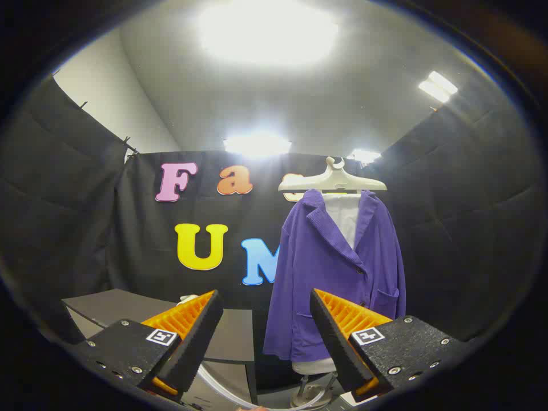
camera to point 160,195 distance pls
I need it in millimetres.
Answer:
I'd estimate 1029 millimetres.
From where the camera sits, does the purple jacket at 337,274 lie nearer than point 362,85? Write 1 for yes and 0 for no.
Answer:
1
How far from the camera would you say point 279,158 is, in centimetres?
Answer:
About 131.3 centimetres.
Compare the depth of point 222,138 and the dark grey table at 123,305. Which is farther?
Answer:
Point 222,138, I'd say.
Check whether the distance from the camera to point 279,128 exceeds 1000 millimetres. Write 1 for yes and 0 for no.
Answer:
1
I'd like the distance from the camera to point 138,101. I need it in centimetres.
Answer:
128.4 centimetres from the camera.
